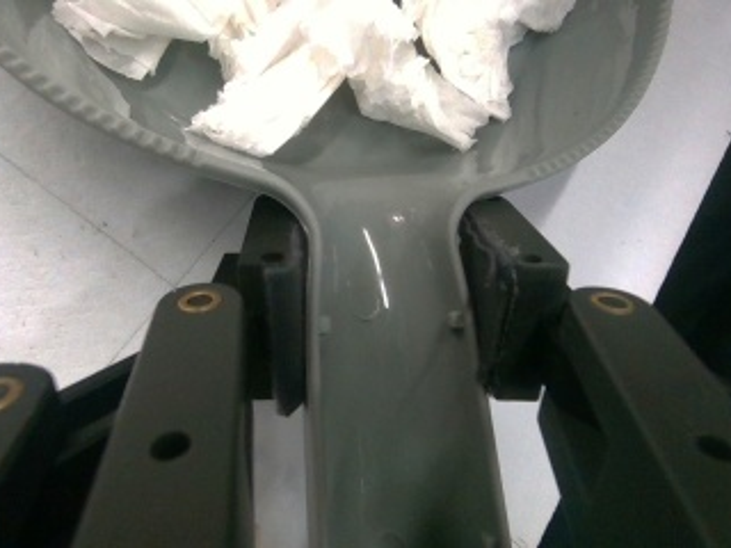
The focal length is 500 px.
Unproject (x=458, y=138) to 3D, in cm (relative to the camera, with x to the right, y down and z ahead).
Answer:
(2.0, -3.0, 11.0)

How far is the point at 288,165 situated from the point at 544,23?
7.3 cm

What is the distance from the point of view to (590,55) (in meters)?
0.12

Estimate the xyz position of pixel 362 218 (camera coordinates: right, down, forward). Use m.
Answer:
(-0.001, -0.011, 0.095)

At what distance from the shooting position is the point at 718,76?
0.17 m

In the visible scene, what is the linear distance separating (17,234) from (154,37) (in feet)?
0.16

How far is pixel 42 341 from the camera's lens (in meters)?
0.10

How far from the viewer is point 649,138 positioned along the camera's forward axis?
15.7 cm

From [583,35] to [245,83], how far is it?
8.3cm

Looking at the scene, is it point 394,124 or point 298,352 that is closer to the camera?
point 298,352

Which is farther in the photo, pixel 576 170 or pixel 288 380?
pixel 576 170

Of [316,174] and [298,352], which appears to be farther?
[316,174]

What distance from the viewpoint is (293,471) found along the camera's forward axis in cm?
10.7

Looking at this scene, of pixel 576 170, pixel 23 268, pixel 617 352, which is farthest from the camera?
pixel 576 170

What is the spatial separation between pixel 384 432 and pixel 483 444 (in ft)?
0.05

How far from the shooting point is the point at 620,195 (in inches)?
5.87

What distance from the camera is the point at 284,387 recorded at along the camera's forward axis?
0.263ft

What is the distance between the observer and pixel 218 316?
0.07m

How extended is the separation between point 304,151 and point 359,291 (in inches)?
1.52

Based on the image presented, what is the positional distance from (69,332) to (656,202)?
6.36 inches

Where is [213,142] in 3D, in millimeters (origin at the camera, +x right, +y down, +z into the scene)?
(-28, -24, 89)

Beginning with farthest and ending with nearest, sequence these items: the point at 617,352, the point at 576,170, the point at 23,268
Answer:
1. the point at 576,170
2. the point at 23,268
3. the point at 617,352

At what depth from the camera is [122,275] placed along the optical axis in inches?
4.07
